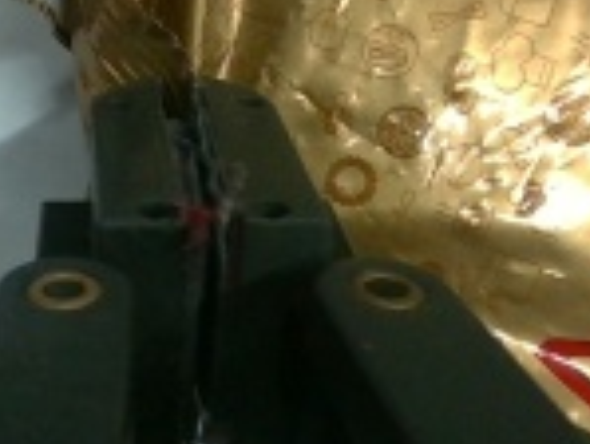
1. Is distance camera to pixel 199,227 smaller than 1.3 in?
no
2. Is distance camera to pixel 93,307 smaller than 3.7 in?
yes
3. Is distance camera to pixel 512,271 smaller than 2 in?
no
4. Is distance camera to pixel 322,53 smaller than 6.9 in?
yes
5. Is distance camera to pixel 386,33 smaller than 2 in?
no
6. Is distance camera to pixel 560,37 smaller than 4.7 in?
yes
